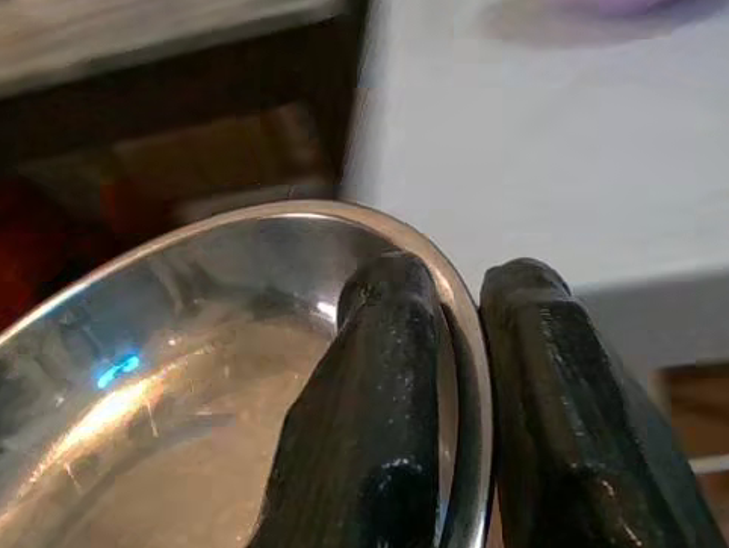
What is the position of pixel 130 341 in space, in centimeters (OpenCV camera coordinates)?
(-6.8, 2.0, 18.7)

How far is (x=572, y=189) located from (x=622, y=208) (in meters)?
0.021

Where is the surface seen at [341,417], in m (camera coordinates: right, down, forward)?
(-0.002, 0.014, 0.063)

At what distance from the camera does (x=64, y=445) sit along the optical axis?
0.182 metres

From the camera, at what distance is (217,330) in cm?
18.0

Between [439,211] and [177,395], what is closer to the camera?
[177,395]

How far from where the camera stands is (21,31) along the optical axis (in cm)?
75.1

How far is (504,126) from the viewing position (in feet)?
0.885

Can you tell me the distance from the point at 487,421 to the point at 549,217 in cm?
15.0

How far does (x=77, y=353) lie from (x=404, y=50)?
271 millimetres

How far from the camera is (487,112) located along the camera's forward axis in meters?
0.284

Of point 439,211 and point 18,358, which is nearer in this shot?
point 18,358

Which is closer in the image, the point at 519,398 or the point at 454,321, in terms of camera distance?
the point at 519,398

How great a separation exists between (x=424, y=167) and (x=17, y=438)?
0.172 meters

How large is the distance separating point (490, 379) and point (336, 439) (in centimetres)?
2.8

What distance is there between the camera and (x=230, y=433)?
0.521ft

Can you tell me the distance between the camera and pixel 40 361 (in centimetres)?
18.5

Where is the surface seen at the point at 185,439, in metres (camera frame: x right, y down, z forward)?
(-0.046, 0.043, 0.166)

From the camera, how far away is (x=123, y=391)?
185 millimetres

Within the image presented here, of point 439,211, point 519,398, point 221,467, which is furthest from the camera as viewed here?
point 439,211

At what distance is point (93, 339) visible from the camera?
0.186 metres

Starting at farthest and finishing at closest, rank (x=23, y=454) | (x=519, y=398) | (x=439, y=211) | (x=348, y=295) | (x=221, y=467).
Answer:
(x=439, y=211), (x=23, y=454), (x=221, y=467), (x=348, y=295), (x=519, y=398)
